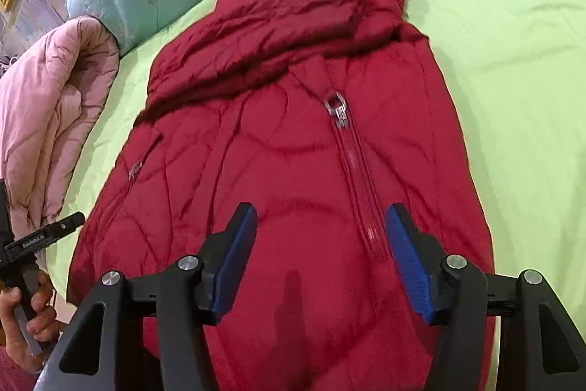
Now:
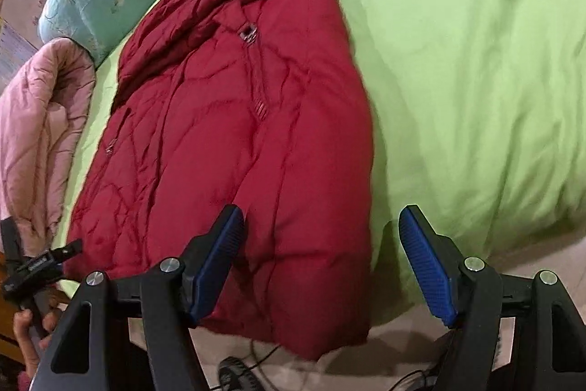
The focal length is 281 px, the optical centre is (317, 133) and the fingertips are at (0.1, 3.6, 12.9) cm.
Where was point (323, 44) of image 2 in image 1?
[453, 181]
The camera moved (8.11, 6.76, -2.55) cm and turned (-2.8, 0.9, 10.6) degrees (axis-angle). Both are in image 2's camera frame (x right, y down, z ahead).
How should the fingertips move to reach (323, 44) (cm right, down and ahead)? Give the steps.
Same point in image 1: (453, 181)
Lens distortion: too large to triangulate
Depth by eye ≈ 18.4 cm
Right of the camera ≈ 0.4 cm
Down from the camera ≈ -6.0 cm
From the fingertips = (right, down, depth) - fingertips = (0.4, -6.0, 18.4) - (0.1, 3.6, 12.9) = (0.3, -9.6, 5.5) cm
If I closed now, would that point be between the fingertips? no
